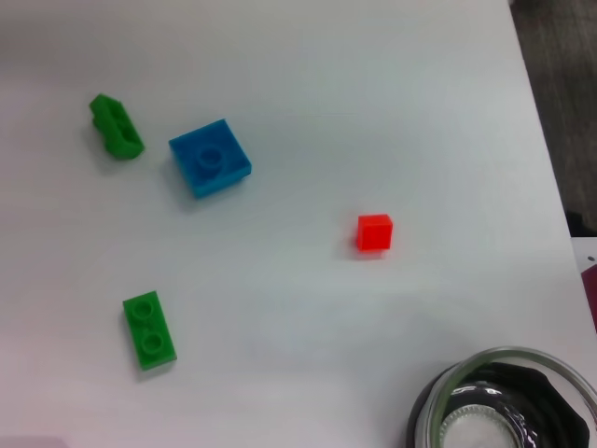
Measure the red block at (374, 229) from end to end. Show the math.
Real span ≈ 1.8 cm
Edges: (374, 215), (374, 250)
Apparent span = 250 − 215 = 35 px
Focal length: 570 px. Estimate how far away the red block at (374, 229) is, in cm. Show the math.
Distance = focal length × real span / apparent span = 570 × 1.8 / 35 = 29.3 cm
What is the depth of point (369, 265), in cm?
28.5
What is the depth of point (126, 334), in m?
0.26
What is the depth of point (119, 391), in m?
0.25
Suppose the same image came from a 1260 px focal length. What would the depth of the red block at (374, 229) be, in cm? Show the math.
Distance = focal length × real span / apparent span = 1260 × 1.8 / 35 = 64.8 cm
